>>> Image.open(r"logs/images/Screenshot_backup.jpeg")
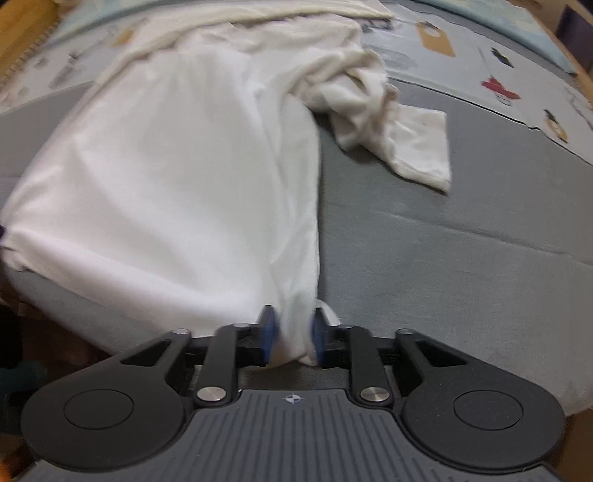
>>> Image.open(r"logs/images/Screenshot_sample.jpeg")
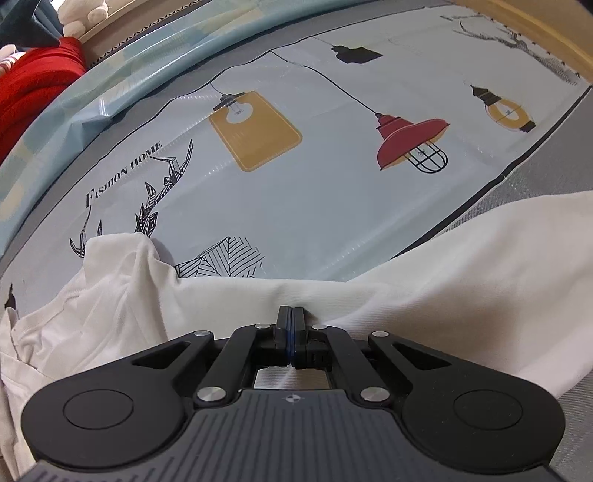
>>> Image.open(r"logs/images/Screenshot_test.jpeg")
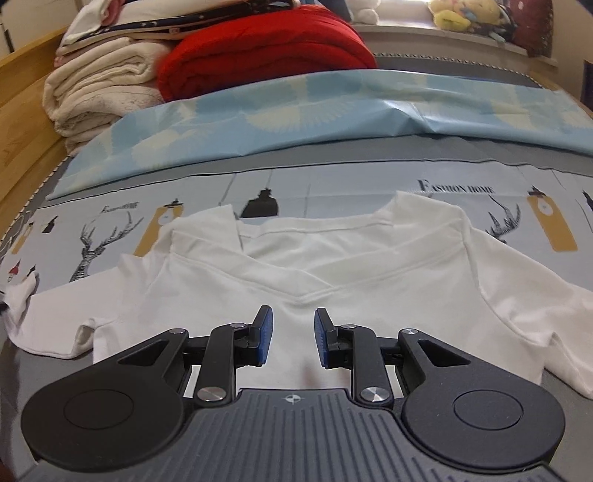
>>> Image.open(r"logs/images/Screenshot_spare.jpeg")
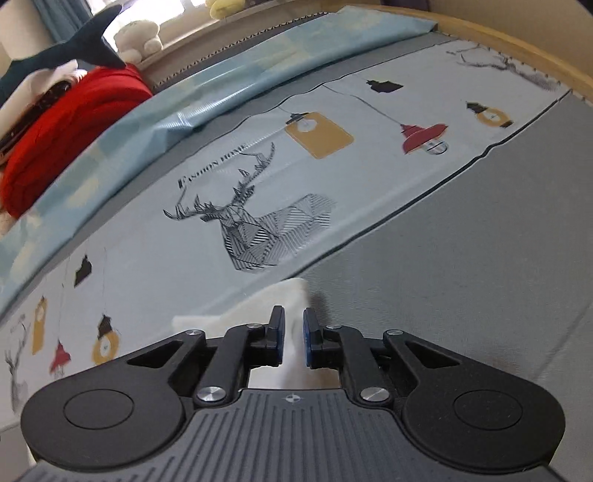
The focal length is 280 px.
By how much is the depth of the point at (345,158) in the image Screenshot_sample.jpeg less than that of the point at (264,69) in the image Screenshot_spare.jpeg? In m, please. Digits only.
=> 0.361
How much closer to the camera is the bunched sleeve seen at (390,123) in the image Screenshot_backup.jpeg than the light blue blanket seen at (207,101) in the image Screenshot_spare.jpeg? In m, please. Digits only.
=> 0.281
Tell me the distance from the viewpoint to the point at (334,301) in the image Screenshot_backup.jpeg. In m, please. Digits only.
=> 0.188
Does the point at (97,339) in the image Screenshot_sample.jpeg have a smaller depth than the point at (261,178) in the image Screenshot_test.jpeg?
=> Yes.
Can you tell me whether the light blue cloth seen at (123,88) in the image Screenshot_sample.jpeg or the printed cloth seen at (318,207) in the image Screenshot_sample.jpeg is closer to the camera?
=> printed cloth
